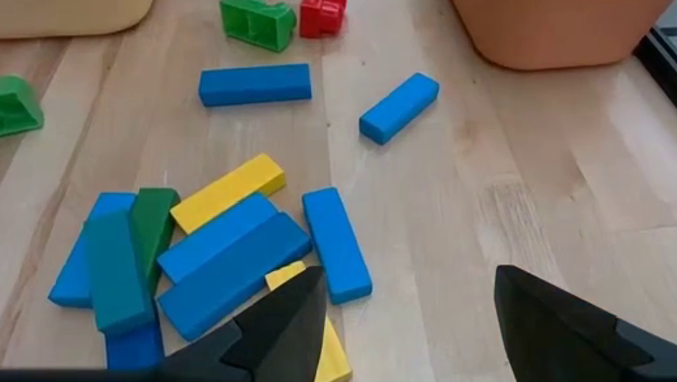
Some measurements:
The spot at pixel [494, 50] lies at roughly 14.4 in from the camera.
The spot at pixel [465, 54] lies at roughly 15.5 in from the camera.
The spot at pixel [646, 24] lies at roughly 13.2 in from the camera.
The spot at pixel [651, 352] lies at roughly 2.3 in from the camera.
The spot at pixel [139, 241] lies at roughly 10.3 in from the camera.
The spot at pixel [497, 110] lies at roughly 13.6 in from the camera.
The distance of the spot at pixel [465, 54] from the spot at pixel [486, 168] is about 5.5 in.
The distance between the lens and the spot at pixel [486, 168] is 12.1 in.
